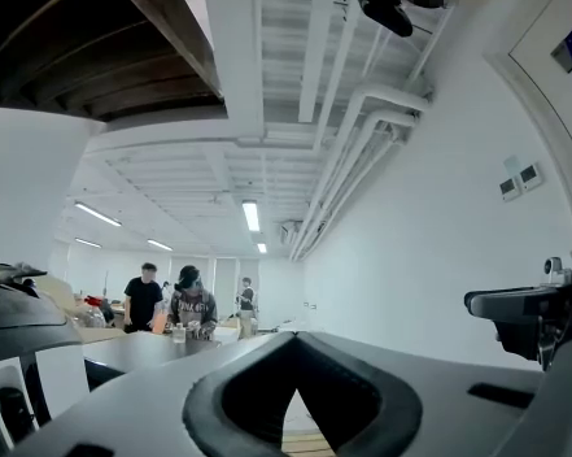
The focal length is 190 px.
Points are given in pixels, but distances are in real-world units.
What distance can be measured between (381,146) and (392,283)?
112.7 centimetres

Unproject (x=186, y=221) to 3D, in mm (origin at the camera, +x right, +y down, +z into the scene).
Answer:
(-2252, -172, 4180)

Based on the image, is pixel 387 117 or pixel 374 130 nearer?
pixel 387 117

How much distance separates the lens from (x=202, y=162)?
2265mm

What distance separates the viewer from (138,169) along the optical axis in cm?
230.6

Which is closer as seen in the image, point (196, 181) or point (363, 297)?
point (363, 297)

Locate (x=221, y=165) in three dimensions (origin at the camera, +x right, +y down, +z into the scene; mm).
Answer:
(-733, -713, 2119)

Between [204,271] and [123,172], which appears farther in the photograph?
[204,271]

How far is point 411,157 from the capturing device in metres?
1.230

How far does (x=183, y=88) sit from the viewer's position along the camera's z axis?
3.605ft

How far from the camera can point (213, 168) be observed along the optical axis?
201.2 centimetres

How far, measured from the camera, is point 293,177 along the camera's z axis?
257.6 cm

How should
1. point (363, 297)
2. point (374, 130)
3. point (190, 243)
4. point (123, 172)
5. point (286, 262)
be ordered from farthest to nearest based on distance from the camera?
1. point (286, 262)
2. point (190, 243)
3. point (123, 172)
4. point (363, 297)
5. point (374, 130)

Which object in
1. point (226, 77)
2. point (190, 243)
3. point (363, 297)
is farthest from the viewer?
point (190, 243)

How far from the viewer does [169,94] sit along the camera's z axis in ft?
3.676

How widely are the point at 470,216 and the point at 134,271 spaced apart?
6.548 meters

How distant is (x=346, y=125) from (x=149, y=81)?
50.54 inches

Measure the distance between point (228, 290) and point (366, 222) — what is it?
4466 mm

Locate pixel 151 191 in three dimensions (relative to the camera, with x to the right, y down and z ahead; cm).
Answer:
(-215.9, -60.4, 279.4)

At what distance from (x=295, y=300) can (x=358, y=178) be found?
4364 millimetres

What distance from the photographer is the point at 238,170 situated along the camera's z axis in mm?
2447

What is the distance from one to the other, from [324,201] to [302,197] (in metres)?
0.744

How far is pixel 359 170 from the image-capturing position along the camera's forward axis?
1.821m
